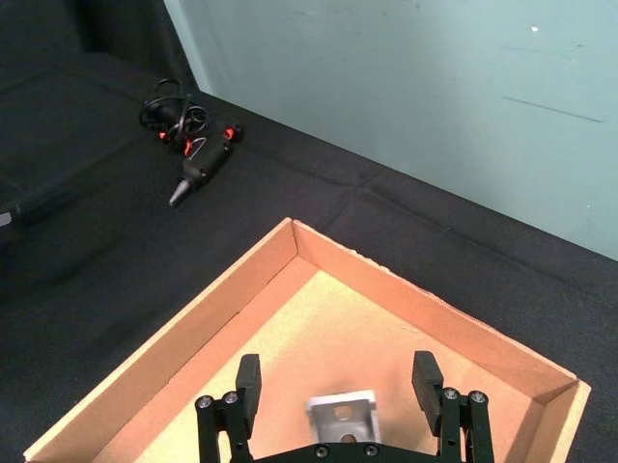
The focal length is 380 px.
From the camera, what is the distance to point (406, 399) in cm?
22.5

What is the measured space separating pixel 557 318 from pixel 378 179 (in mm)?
179

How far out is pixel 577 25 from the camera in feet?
1.38

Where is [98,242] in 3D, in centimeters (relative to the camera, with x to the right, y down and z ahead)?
(-18.6, 0.9, 33.4)

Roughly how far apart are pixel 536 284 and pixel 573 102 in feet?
1.07

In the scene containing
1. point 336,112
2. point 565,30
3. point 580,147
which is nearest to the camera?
point 565,30

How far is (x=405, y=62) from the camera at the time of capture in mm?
589

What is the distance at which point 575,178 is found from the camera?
1.719ft

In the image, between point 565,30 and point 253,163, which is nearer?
point 253,163

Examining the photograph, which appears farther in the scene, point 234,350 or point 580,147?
point 580,147

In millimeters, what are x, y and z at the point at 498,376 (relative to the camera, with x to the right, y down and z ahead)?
(115, 88, 228)

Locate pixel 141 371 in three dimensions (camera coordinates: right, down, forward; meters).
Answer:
(-0.097, 0.082, 0.221)

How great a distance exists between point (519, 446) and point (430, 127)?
20.71 inches

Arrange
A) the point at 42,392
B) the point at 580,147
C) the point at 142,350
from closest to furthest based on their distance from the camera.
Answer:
the point at 142,350 < the point at 42,392 < the point at 580,147

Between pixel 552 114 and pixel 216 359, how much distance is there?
509mm

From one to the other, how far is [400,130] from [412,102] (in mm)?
63

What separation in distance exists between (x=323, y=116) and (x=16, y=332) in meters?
0.65

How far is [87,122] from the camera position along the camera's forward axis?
471mm

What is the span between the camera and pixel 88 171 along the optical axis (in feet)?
1.33

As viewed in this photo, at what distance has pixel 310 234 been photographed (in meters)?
0.27

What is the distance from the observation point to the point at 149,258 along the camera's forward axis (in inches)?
12.49

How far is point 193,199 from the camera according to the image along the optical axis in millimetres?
361

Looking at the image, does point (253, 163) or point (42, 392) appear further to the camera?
point (253, 163)
